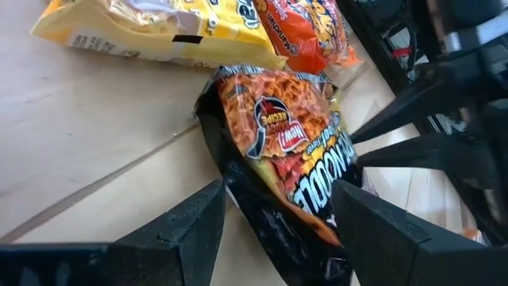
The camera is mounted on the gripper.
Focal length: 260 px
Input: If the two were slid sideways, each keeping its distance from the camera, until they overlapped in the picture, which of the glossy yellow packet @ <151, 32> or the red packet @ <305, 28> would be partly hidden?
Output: the red packet
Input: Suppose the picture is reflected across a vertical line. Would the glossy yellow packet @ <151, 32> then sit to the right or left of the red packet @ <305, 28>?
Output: right
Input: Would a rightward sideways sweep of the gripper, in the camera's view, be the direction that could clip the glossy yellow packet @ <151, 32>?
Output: no
